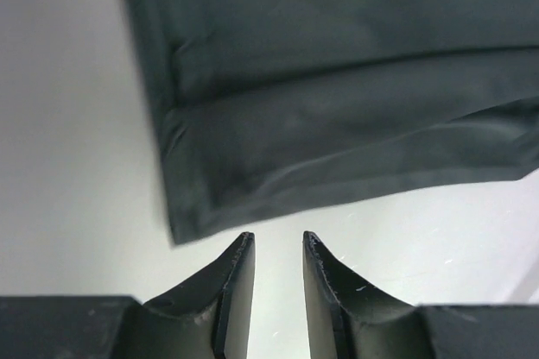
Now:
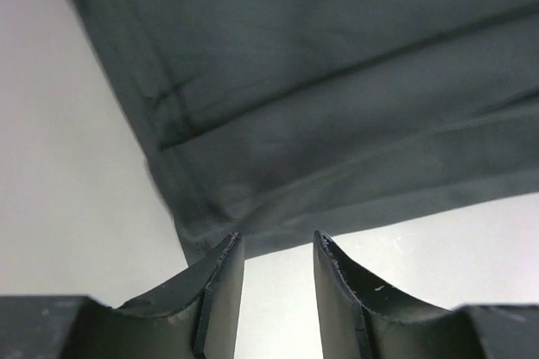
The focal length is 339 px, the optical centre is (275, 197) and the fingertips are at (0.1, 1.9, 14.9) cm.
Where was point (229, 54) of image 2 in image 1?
[270, 14]
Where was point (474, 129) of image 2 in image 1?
[428, 132]
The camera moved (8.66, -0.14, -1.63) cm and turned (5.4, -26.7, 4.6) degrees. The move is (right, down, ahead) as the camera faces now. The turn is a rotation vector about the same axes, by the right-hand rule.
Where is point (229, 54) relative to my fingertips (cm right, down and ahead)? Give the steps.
Match in image 1: (270, 14)
Lens distortion: small
Without the rotation = (270, 14) rotated by (-5.4, 26.7, -4.6) degrees = (420, 33)
Disparity in x = 420 − 229 = 191 px
Pixels from centre = 420 − 275 = 145 px
Depth = (focal length × move right − pixels from centre × move ahead) ÷ disparity = (339 × 8.66 − 145 × (-1.63)) ÷ 191 = (2935.74 − (-236.35)) ÷ 191 = 3172.09 ÷ 191 = 16.6 cm
Right of the camera = (x − centre x) × depth ÷ focal length = (229 − 275) × 16.6 ÷ 339 = -2.3 cm
Down from the camera = (y − centre y) × depth ÷ focal length = (54 − 197) × 16.6 ÷ 339 = -7.0 cm
From the fingertips = (right, down, depth) − fingertips = (-2.3, -7.0, 16.6) − (0.1, 1.9, 14.9) = (-2.4, -8.9, 1.7) cm
If I closed now, would that point be between the fingertips? no
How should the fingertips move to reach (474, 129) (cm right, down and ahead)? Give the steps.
Match in image 1: (428, 132)
Lens distortion: small
Without the rotation = (428, 132) rotated by (-5.4, 26.7, -4.6) degrees = (678, 119)
Disparity in x = 678 − 474 = 204 px
Pixels from centre = 678 − 275 = 403 px
Depth = (focal length × move right − pixels from centre × move ahead) ÷ disparity = (339 × 8.66 − 403 × (-1.63)) ÷ 204 = (2935.74 − (-656.89)) ÷ 204 = 3592.63 ÷ 204 = 17.6 cm
Right of the camera ≈ 10.5 cm
Down from the camera ≈ -3.6 cm
From the fingertips = (right, down, depth) − fingertips = (10.5, -3.6, 17.6) − (0.1, 1.9, 14.9) = (10.4, -5.5, 2.7) cm
If I closed now, would that point be between the fingertips? no
